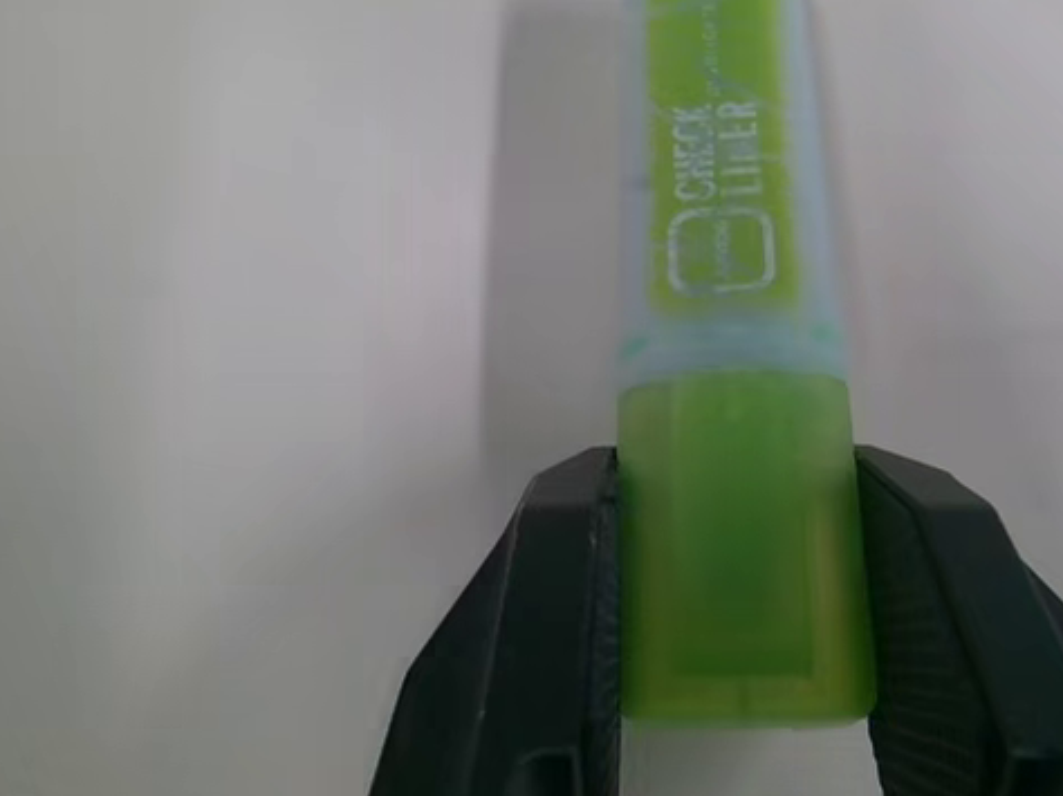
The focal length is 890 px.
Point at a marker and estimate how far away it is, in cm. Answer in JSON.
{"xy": [743, 561], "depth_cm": 8.0}
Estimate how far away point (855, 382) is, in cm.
11.4
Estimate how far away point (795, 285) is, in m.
0.090
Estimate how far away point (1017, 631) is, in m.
0.063
